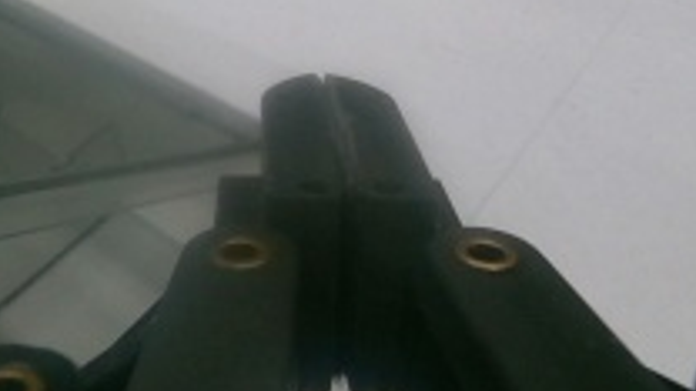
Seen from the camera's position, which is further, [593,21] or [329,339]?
[593,21]

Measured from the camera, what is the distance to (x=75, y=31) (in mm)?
251

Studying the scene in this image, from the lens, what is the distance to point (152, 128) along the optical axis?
0.705 ft

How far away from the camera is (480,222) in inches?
7.46

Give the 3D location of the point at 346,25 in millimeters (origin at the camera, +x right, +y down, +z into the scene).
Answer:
(-1, -59, 247)

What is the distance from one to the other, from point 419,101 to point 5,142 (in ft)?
0.41

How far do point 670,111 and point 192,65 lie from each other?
0.14 m

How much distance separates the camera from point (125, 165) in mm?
204

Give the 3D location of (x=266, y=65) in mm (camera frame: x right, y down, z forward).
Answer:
(-27, -43, 235)

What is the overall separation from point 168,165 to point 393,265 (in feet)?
0.45

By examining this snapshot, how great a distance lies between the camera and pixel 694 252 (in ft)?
0.60

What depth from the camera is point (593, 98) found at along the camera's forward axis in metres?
0.22

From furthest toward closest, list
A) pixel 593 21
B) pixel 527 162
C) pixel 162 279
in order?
pixel 593 21 > pixel 527 162 > pixel 162 279

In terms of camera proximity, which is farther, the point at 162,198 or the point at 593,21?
the point at 593,21

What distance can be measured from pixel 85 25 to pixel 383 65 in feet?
0.36

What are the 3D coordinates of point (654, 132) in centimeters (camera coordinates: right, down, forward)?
(8.3, -1.8, 20.9)

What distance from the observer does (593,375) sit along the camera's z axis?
0.06 metres

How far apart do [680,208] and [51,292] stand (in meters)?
0.16

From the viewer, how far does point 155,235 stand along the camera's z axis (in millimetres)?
189

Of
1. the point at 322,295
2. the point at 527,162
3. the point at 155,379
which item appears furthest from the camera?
the point at 527,162

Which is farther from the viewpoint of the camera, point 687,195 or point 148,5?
point 148,5

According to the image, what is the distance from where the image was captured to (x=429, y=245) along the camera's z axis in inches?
2.99

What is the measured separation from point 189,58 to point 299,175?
0.547ft
